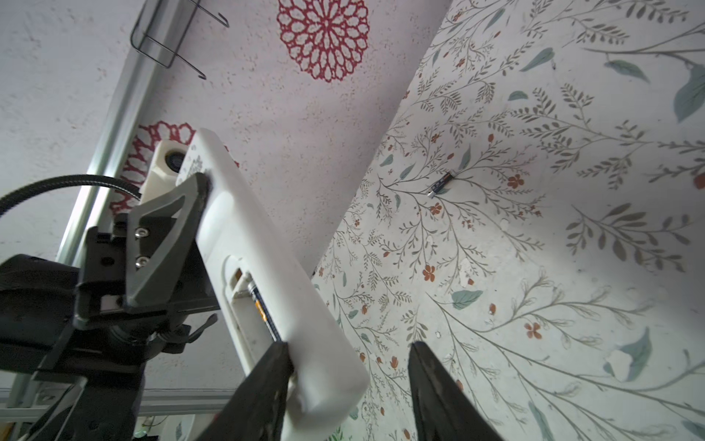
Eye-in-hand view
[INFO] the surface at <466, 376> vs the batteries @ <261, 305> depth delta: 0.11 meters.
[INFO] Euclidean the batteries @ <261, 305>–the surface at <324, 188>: 0.44 meters.
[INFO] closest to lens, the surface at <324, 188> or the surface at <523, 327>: The surface at <523, 327>.
